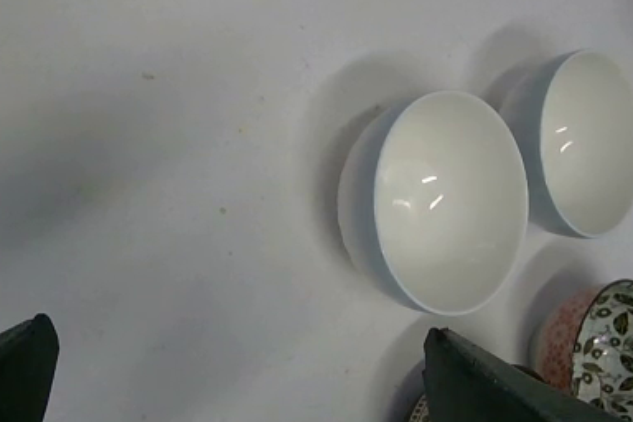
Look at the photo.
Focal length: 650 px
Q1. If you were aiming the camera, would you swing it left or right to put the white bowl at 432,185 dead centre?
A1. Right.

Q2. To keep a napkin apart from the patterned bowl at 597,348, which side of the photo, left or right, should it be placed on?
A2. Left.

